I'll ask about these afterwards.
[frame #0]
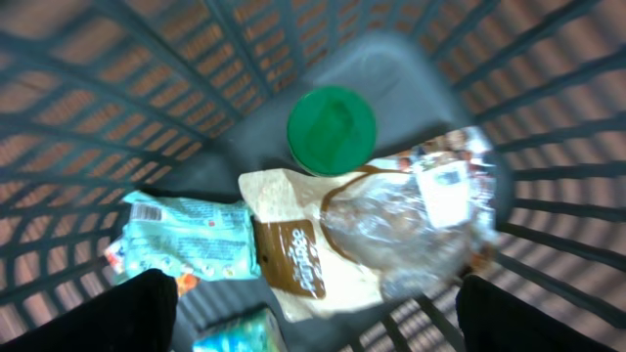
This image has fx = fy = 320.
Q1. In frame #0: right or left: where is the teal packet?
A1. left

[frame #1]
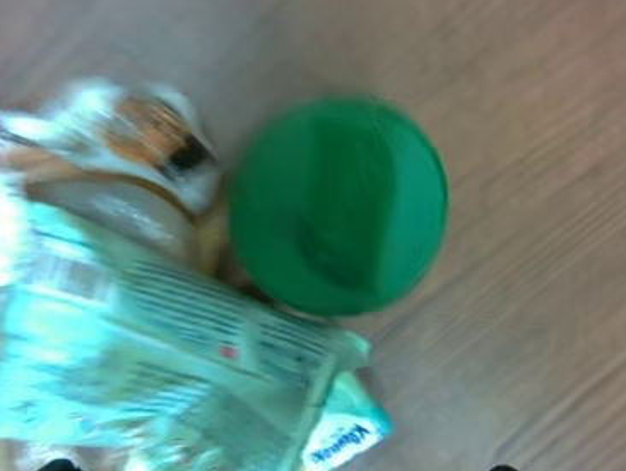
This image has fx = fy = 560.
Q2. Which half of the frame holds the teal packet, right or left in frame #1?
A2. left

